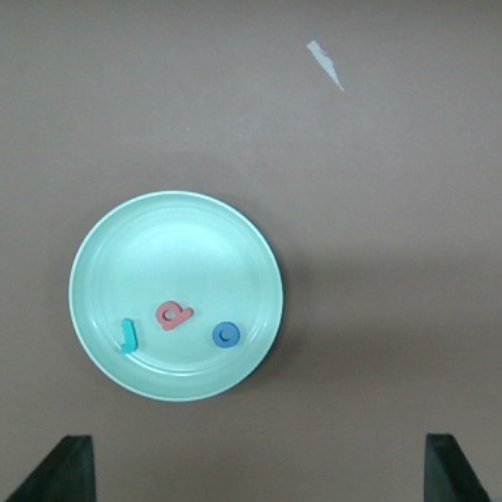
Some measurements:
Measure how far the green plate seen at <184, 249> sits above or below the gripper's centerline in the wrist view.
0.6 inches up

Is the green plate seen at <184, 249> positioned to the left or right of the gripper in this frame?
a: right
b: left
b

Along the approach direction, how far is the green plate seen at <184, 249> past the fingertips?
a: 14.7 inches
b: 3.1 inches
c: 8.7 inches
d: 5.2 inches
a

